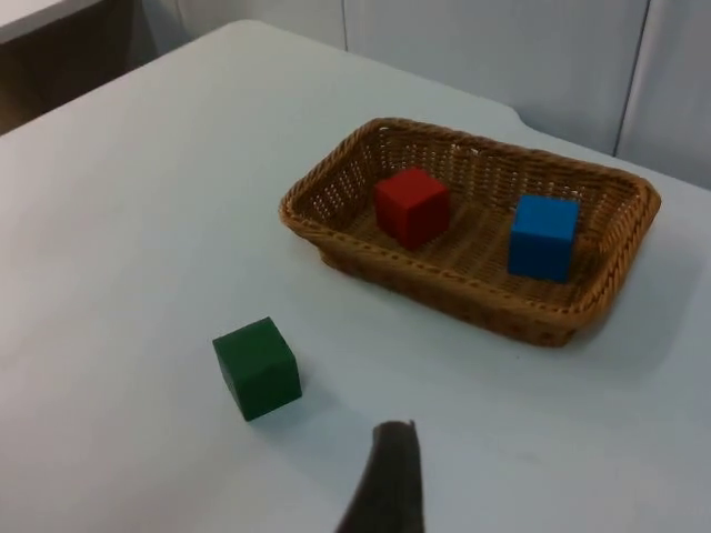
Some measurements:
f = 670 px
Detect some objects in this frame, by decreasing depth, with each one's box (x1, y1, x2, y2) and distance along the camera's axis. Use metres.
1. red cube: [374, 169, 450, 250], 0.597 m
2. blue cube: [508, 195, 579, 282], 0.558 m
3. brown wicker basket: [280, 119, 661, 346], 0.525 m
4. green cube: [213, 318, 302, 421], 0.496 m

